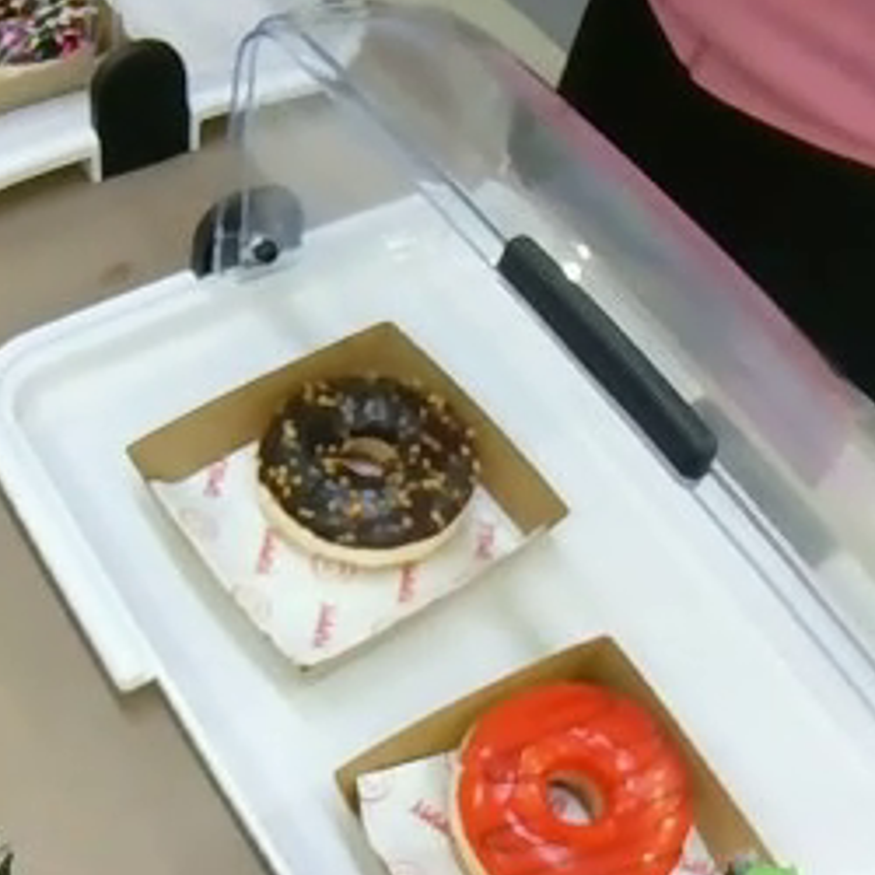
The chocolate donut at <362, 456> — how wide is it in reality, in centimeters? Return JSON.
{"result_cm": 9.2}
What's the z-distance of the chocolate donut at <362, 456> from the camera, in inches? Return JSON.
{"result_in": 21.2}
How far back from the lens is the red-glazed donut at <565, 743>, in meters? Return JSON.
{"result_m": 0.462}
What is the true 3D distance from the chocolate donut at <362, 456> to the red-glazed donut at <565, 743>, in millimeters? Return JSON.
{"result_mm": 155}
